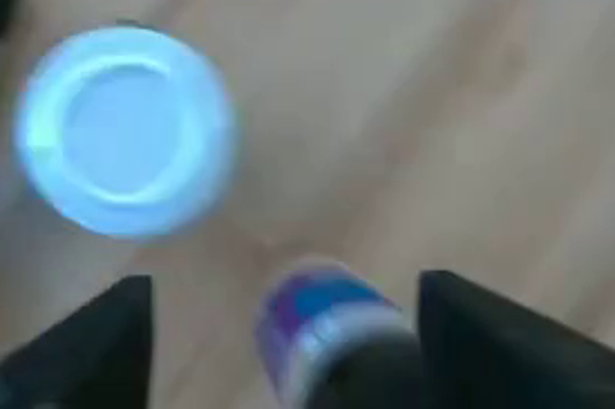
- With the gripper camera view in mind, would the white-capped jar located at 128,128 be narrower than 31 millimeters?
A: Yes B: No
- B: No
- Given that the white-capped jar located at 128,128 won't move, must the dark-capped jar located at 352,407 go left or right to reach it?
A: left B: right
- A: left
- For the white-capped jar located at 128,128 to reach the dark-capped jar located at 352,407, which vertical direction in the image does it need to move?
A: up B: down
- B: down
